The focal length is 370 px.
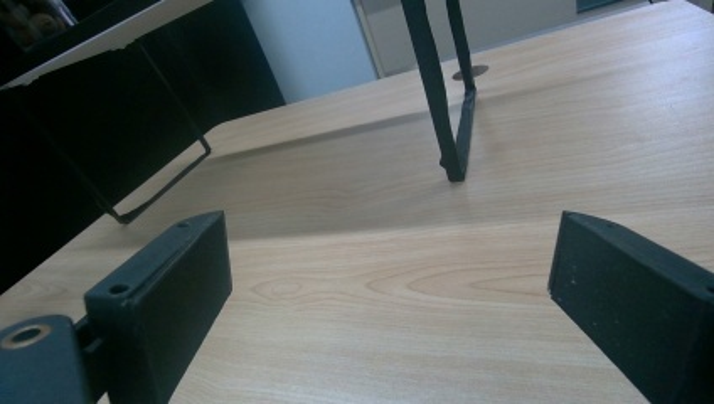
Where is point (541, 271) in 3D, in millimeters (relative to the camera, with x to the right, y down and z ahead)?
(86, 33, 170)

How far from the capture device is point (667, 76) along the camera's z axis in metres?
0.279

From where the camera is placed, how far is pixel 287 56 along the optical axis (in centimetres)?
184.8

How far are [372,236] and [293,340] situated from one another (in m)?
0.082

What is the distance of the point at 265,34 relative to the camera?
5.988 feet

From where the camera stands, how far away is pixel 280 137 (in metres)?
0.501

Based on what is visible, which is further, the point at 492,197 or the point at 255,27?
the point at 255,27

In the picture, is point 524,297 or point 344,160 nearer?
point 524,297

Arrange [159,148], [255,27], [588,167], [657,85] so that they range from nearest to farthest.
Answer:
[588,167]
[657,85]
[159,148]
[255,27]

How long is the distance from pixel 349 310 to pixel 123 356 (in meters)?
0.139

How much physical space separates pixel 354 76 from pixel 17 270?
1.455m

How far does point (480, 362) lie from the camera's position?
5.68 inches

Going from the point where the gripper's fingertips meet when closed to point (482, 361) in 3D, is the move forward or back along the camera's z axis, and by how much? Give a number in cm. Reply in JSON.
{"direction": "forward", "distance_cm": 3.2}

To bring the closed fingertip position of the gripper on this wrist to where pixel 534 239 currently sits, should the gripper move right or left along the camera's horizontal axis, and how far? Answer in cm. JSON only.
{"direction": "right", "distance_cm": 8.3}

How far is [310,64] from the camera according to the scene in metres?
1.827

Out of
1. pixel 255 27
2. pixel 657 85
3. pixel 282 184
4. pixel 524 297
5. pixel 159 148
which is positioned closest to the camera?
pixel 524 297

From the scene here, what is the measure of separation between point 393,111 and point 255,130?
0.253m

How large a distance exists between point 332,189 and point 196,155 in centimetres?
35.9

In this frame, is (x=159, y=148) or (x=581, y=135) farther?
(x=159, y=148)

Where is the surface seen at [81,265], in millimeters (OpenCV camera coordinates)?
(-281, 65, 371)

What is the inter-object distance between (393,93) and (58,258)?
446 mm

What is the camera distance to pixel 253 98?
5.980ft

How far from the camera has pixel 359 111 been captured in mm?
474

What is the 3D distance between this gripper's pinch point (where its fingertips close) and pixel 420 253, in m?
0.103

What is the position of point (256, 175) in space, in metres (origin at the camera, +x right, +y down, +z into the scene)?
(-0.111, -0.029, 0.407)

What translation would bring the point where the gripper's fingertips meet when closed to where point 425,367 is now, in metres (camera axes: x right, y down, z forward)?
(0.020, 0.062, 0.038)

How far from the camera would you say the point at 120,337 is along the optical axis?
6.0 centimetres
